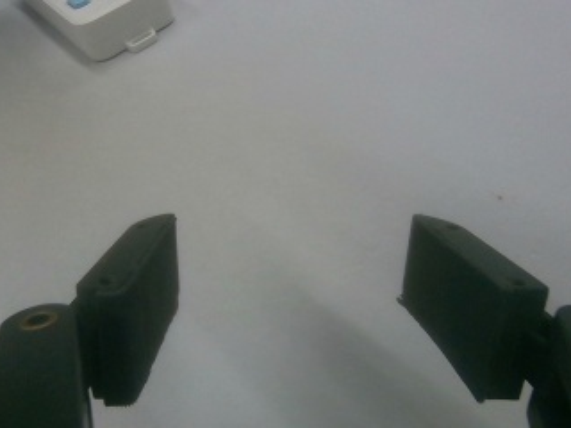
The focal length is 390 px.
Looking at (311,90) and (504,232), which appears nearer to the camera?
(504,232)

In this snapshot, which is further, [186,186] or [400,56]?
[400,56]

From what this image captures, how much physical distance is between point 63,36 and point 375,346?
0.975 feet

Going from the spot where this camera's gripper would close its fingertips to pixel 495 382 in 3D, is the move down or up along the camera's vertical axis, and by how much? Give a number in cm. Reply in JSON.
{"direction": "down", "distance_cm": 2.5}

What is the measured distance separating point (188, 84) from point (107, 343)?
197 mm

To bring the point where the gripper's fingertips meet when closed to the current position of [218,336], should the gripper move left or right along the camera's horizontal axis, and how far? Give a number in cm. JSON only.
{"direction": "left", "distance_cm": 2.8}

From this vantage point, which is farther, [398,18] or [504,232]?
[398,18]

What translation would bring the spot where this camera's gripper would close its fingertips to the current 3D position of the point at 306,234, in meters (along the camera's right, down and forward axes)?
(0.008, 0.003, 0.064)

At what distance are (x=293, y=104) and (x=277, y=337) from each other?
0.421 ft

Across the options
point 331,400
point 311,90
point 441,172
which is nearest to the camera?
point 331,400

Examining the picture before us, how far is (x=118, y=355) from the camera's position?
0.221ft

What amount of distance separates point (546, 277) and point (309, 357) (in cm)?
9.9

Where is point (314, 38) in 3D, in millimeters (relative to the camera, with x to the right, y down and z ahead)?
(18, -111, 247)

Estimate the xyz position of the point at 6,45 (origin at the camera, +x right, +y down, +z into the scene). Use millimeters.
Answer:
(-212, -129, 278)

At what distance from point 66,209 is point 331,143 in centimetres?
14.1

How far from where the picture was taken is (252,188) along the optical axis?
192 mm

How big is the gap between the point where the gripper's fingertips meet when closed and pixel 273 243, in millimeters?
64

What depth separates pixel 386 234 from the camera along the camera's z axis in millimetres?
174

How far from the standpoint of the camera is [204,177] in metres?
0.20

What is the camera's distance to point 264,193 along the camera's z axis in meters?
0.19

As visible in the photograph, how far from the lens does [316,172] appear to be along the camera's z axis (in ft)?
0.64

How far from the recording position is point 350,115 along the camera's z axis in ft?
0.69

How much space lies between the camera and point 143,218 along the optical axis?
0.19 metres

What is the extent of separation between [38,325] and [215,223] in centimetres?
12.2

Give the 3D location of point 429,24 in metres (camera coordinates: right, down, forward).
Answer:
(0.090, -0.119, 0.249)

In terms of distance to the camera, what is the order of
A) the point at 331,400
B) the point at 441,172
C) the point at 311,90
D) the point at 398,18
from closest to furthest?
the point at 331,400
the point at 441,172
the point at 311,90
the point at 398,18

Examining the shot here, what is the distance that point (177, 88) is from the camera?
0.758ft
